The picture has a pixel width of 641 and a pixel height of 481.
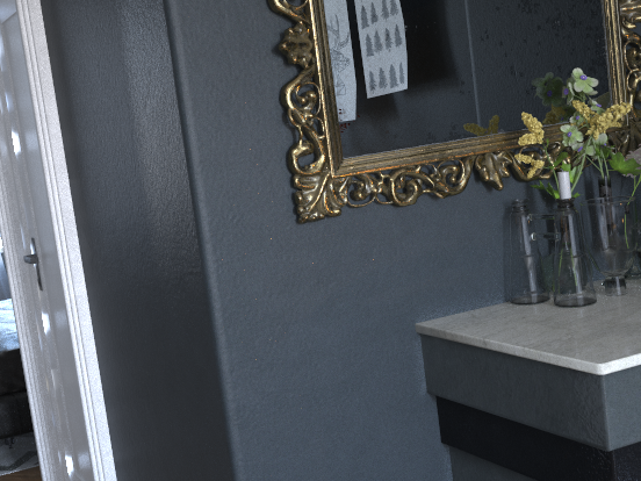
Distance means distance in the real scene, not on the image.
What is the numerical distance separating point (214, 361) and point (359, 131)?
2.01 ft

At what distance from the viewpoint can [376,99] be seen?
93.2 inches

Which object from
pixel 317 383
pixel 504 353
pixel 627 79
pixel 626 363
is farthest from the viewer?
pixel 627 79

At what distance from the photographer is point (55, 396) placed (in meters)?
4.06

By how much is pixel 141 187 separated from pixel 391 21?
72 cm

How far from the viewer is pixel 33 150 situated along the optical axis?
145 inches

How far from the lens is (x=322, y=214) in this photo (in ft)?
7.54

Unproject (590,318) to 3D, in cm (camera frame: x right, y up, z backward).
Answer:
(58, -17, -230)

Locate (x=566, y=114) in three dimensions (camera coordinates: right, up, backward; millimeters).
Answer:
(604, 311, -2618)

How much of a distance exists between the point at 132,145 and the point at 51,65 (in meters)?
0.75

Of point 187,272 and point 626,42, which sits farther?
point 626,42

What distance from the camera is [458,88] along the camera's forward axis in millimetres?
2468

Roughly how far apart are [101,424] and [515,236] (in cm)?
150

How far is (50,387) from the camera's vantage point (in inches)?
159

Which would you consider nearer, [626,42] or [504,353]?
[504,353]

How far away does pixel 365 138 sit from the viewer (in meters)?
2.36

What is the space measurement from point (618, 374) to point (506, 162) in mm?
714

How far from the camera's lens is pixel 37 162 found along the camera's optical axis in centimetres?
365

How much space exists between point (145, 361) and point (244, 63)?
93 cm

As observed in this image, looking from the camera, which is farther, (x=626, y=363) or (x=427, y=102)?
(x=427, y=102)

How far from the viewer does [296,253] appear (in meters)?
2.31

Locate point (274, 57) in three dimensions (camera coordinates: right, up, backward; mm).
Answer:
(-102, 401, -2268)

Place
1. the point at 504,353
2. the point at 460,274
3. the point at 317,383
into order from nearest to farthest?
1. the point at 504,353
2. the point at 317,383
3. the point at 460,274
